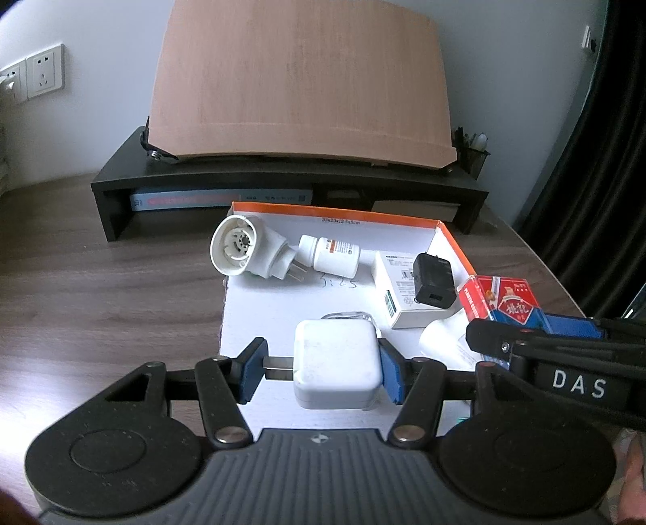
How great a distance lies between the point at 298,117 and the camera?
29.9 centimetres

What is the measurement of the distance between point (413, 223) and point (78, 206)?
1.439 ft

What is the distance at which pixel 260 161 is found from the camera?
0.290 metres

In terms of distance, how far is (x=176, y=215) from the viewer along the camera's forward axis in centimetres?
32.5

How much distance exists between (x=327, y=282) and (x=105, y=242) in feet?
0.824

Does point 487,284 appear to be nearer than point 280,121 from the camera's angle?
Yes

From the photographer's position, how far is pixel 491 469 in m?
0.043

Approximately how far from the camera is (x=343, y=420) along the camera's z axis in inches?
7.32

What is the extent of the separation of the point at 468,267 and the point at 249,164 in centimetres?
23.5

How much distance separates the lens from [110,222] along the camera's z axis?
0.853ft

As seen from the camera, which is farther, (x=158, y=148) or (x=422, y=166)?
(x=422, y=166)

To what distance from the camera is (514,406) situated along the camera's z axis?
6.2 cm

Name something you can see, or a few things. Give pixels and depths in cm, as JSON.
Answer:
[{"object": "white charger", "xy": [337, 367], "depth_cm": 12.1}]

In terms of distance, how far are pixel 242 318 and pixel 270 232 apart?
7.5 centimetres

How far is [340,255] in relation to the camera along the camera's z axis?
267 mm

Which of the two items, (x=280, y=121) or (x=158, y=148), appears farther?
(x=280, y=121)

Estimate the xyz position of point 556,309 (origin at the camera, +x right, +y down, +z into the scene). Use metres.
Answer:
(0.321, 0.047, 0.318)

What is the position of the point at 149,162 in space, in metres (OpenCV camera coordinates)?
(-0.179, -0.117, 0.262)
